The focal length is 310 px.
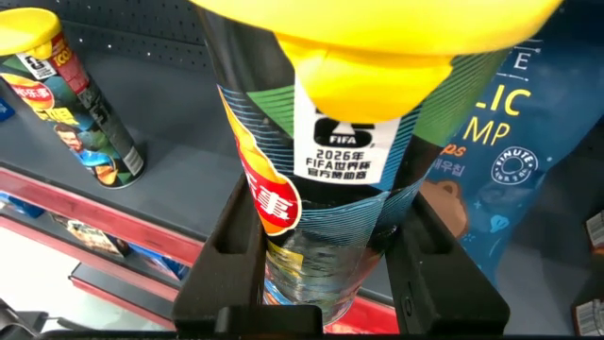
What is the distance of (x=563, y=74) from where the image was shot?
229 millimetres

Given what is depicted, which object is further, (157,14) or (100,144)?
(157,14)

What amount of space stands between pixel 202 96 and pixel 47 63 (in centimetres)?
29.2

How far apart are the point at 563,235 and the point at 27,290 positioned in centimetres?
175.6

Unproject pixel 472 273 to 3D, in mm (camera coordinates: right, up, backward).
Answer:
(42, -26, -77)

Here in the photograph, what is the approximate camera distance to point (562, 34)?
227 mm

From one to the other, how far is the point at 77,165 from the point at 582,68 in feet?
1.973

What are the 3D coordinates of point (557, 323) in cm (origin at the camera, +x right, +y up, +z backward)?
(27.2, -16.3, -32.9)

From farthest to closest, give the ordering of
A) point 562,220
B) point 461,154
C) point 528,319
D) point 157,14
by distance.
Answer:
point 157,14
point 562,220
point 528,319
point 461,154

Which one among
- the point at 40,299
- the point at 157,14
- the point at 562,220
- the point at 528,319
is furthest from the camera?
the point at 40,299

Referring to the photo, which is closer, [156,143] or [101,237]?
[156,143]

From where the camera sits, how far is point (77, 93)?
309 mm

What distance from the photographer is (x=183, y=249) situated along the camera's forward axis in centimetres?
39.9

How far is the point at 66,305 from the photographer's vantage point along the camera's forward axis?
1231 mm

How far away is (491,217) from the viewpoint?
10.80 inches

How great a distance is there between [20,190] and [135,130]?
0.590 feet

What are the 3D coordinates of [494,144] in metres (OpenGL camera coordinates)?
(0.155, 0.021, -0.249)

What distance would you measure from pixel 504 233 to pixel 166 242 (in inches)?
15.09

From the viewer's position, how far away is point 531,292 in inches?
13.77

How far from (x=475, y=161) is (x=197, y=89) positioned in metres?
0.488

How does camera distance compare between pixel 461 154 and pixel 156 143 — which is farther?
pixel 156 143

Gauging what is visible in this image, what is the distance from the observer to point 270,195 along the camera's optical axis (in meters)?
0.073

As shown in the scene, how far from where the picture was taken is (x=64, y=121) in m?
0.327
